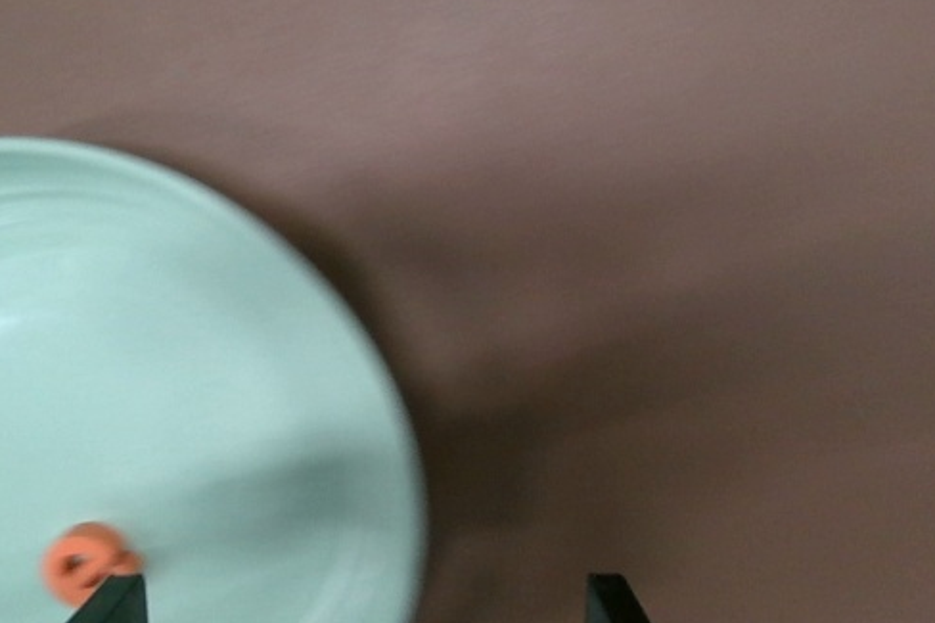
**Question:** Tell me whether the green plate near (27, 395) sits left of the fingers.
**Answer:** Yes

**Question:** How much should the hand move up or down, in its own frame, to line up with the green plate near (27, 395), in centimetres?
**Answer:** 3.3 up

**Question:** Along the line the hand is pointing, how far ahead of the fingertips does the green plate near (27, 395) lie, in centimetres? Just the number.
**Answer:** 5.1

